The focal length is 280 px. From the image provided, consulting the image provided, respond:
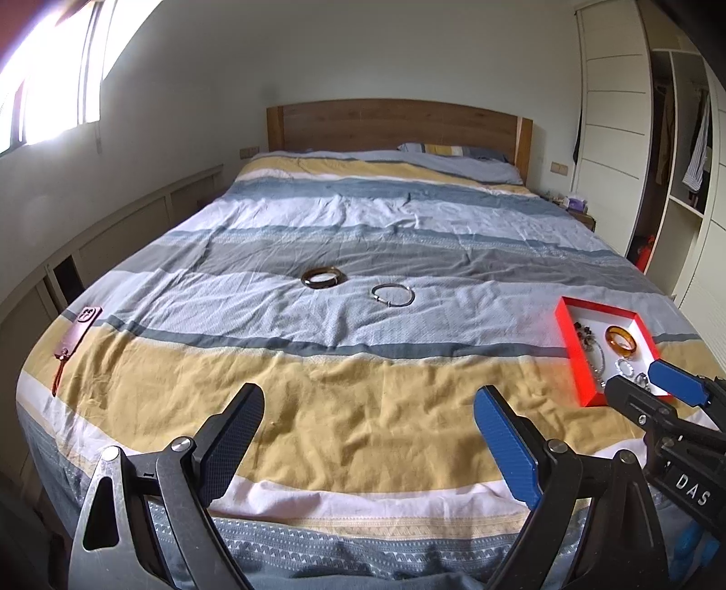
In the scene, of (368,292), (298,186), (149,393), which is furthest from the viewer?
(298,186)

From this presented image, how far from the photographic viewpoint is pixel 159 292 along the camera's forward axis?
44.4 centimetres

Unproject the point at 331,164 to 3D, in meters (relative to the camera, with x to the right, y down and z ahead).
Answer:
(-0.205, -0.795, 1.377)

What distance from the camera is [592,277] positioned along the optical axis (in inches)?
21.14

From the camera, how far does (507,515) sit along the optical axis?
17.8 centimetres

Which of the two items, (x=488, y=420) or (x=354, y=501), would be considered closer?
(x=488, y=420)

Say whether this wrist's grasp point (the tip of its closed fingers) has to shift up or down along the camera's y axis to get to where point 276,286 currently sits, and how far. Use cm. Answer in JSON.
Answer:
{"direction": "up", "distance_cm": 7.6}

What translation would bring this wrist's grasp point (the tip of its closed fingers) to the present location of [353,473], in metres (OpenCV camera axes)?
(-0.014, 0.115, 0.094)

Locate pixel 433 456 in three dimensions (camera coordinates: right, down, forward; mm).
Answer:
(60, 138, 231)

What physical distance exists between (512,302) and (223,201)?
1110mm

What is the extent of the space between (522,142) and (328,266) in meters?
1.846

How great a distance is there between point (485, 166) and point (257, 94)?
1.656 meters

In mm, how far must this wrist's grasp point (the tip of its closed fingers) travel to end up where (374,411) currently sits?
166

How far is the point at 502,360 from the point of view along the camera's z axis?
0.340 metres

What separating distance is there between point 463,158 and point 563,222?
0.821 meters

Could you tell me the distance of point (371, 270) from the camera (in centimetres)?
52.5

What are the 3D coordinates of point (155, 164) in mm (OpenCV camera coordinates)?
(-1229, -832, 1089)

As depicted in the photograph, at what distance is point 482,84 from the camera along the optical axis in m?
1.337

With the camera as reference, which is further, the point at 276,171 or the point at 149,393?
the point at 276,171

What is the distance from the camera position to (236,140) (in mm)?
1674

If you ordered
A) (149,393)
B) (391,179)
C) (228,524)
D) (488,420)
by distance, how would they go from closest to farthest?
(488,420), (228,524), (149,393), (391,179)

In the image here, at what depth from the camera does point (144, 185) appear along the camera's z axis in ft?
3.479

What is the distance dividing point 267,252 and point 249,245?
0.262 feet

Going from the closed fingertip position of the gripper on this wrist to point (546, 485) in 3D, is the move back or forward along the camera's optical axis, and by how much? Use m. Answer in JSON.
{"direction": "back", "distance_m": 0.078}

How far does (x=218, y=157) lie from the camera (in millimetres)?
1718

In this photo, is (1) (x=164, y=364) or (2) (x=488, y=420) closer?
(2) (x=488, y=420)

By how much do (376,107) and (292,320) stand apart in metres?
1.739
